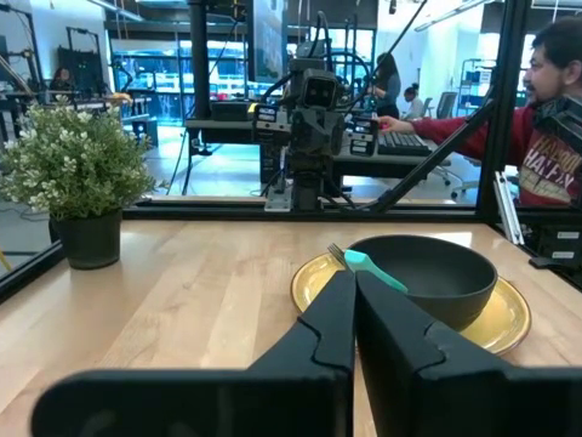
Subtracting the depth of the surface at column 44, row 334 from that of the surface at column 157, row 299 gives seven centimetres.
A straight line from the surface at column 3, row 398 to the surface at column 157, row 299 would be eighteen centimetres long.
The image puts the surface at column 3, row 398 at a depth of thirty-four centimetres.
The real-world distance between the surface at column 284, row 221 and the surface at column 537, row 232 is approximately fifty centimetres.
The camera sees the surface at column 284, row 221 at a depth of seventy-six centimetres.
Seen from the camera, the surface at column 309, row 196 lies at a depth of seventy-six centimetres.
